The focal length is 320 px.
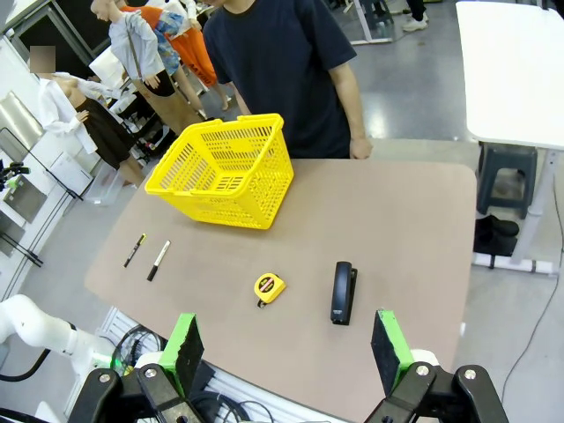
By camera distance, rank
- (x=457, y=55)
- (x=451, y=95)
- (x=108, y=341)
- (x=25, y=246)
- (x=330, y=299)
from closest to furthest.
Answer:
(x=330, y=299) < (x=108, y=341) < (x=451, y=95) < (x=457, y=55) < (x=25, y=246)

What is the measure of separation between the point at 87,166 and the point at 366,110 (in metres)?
3.517

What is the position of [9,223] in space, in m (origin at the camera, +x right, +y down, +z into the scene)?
(-3.280, 0.039, 2.834)

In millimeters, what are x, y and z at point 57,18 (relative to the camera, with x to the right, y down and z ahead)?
(-2974, -2663, 2848)

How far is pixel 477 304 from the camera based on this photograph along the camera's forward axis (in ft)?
4.162

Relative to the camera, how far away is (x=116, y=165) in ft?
7.522

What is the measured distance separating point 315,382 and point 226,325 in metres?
0.246

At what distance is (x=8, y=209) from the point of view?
281.0cm

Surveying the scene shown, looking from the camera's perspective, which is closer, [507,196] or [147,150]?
[507,196]

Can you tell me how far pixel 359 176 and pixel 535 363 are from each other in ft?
3.914

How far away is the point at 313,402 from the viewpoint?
51.6 cm

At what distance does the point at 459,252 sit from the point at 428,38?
10.251ft

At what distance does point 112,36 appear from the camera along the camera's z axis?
5.643ft

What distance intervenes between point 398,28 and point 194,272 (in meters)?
3.574

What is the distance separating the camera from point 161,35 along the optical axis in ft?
6.705

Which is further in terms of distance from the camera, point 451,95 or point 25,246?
point 25,246

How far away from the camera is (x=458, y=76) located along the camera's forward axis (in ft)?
7.275

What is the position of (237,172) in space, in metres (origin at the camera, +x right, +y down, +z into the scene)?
(-0.139, -0.148, 0.980)

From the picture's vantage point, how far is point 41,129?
303.0cm

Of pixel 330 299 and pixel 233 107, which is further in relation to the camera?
pixel 233 107

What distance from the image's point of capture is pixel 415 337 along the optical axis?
0.511 m

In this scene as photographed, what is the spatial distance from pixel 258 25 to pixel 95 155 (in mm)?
3935

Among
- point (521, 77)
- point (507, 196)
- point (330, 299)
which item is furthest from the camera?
point (507, 196)
